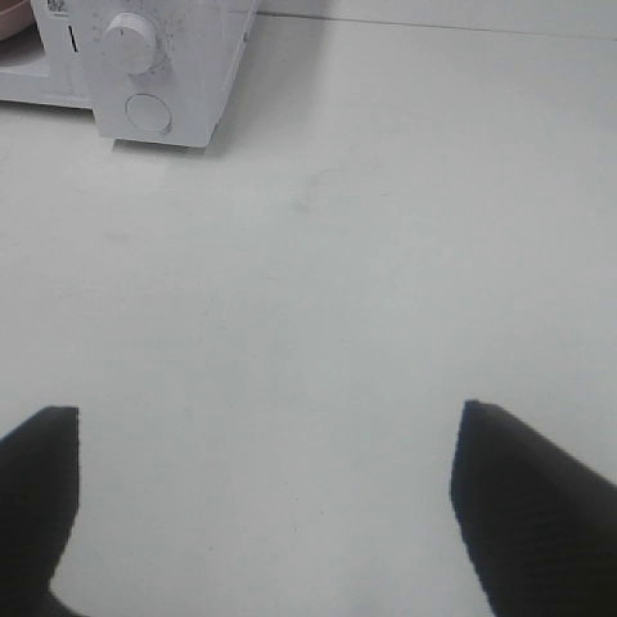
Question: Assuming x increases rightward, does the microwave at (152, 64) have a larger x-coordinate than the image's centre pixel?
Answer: No.

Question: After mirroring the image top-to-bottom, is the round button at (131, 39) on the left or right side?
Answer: Left.

